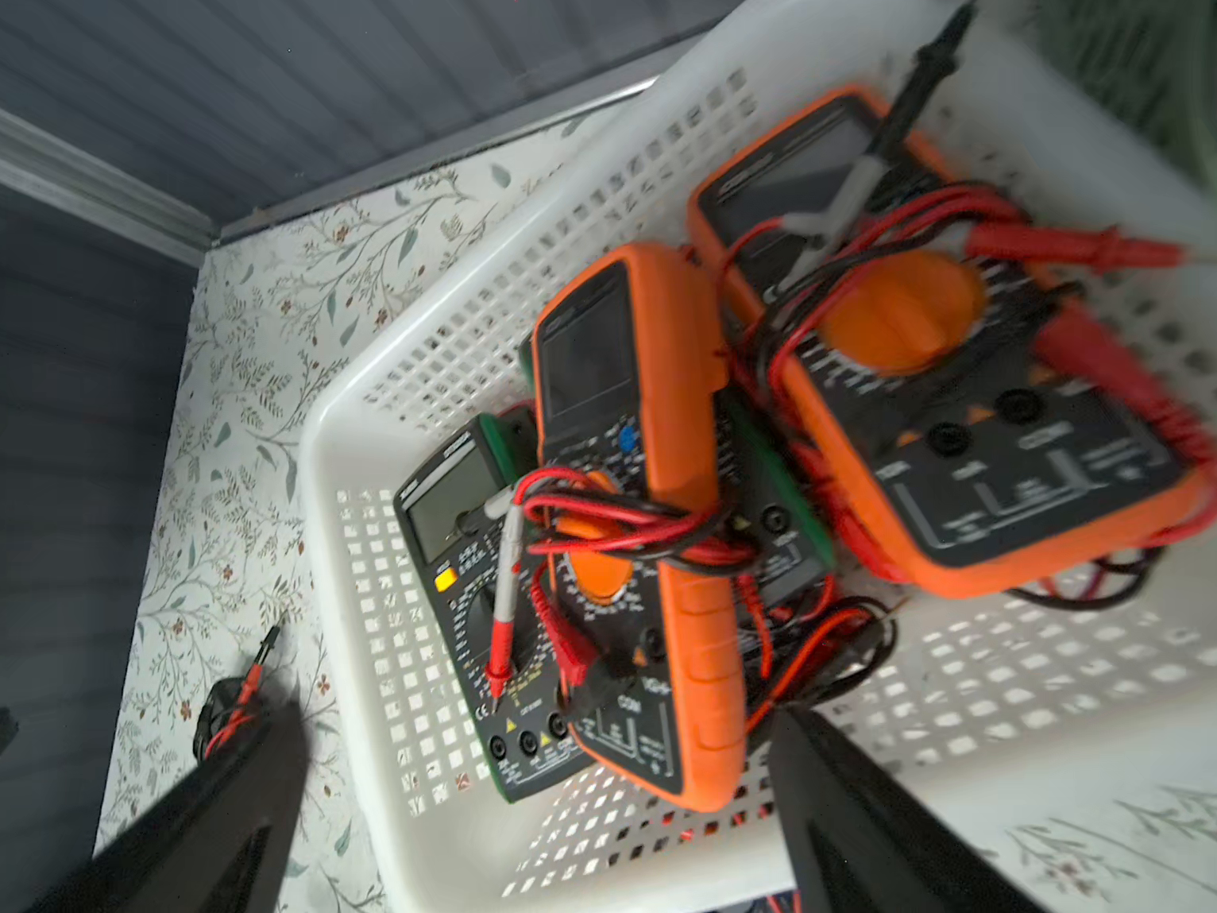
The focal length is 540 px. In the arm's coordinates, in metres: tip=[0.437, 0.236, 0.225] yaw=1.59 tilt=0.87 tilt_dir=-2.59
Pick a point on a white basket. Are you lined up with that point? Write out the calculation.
White basket: at (1023, 709)
Going straight down, the gripper lands at: (689, 677)
Gap right in the image ≈ 0.087 m
Gap up in the image ≈ -0.006 m
Image right, in the arm's axes = (cos(yaw), sin(yaw)) = (cos(1.59), sin(1.59)) = (-0.019, 1.000)
Image up, in the arm's axes = (-sin(yaw), cos(yaw)) = (-1.000, -0.019)
Move = gap right * image right + gap up * image up = 0.087 * (-0.019, 1.000) + (-0.006) * (-1.000, -0.019) = (0.004, 0.087) m
Target = tip + move = (0.437, 0.236) + (0.004, 0.087) = (0.441, 0.323) m
Length of the move = sqrt(0.004^2 + 0.087^2) = 0.087 m
Lined up (within 0.02 m)? 0.087 >= 0.02, so no
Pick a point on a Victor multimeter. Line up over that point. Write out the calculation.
Victor multimeter: at (483, 457)
Going straight down, the gripper lands at: (689, 677)
Gap right in the image ≈ -0.130 m
Gap up in the image ≈ 0.092 m
Image right, in the arm's axes = (cos(yaw), sin(yaw)) = (cos(1.59), sin(1.59)) = (-0.019, 1.000)
Image up, in the arm's axes = (-sin(yaw), cos(yaw)) = (-1.000, -0.019)
Move = gap right * image right + gap up * image up = -0.130 * (-0.019, 1.000) + 0.092 * (-1.000, -0.019) = (-0.090, -0.132) m
Target = tip + move = (0.437, 0.236) + (-0.090, -0.132) = (0.347, 0.104) m
Length of the move = sqrt((-0.090)^2 + (-0.132)^2) = 0.160 m
Lined up before the move (within 0.02 m)? 0.160 >= 0.02, so no
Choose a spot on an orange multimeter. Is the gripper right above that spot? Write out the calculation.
Orange multimeter: at (631, 374)
Going straight down, the gripper lands at: (689, 677)
Gap right in the image ≈ -0.013 m
Gap up in the image ≈ 0.094 m
Image right, in the arm's axes = (cos(yaw), sin(yaw)) = (cos(1.59), sin(1.59)) = (-0.019, 1.000)
Image up, in the arm's axes = (-sin(yaw), cos(yaw)) = (-1.000, -0.019)
Move = gap right * image right + gap up * image up = -0.013 * (-0.019, 1.000) + 0.094 * (-1.000, -0.019) = (-0.094, -0.015) m
Target = tip + move = (0.437, 0.236) + (-0.094, -0.015) = (0.343, 0.221) m
Length of the move = sqrt((-0.094)^2 + (-0.015)^2) = 0.095 m
Lined up (within 0.02 m)? 0.095 >= 0.02, so no
